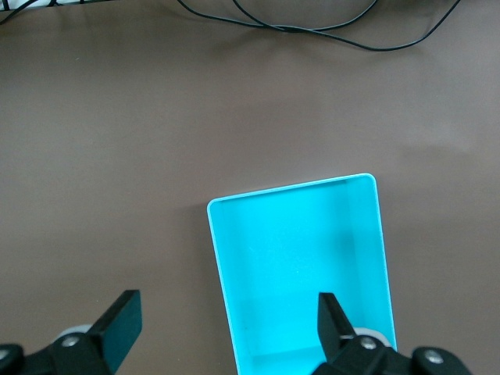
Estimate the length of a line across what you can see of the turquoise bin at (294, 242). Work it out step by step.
Actual span ≈ 27.1 cm
Edges: (224, 293), (385, 265)
Span in the image = √((385 - 224)² + (293 - 265)²) = 163 px
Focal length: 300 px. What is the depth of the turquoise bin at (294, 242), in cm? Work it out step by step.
Distance = focal length × actual span / span in the image = 300 × 27.1 / 163 = 49.9 cm
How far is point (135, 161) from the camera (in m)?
0.516
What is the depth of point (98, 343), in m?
0.112
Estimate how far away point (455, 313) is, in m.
0.545
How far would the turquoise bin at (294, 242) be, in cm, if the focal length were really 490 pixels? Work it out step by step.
Distance = focal length × actual span / span in the image = 490 × 27.1 / 163 = 81.5 cm
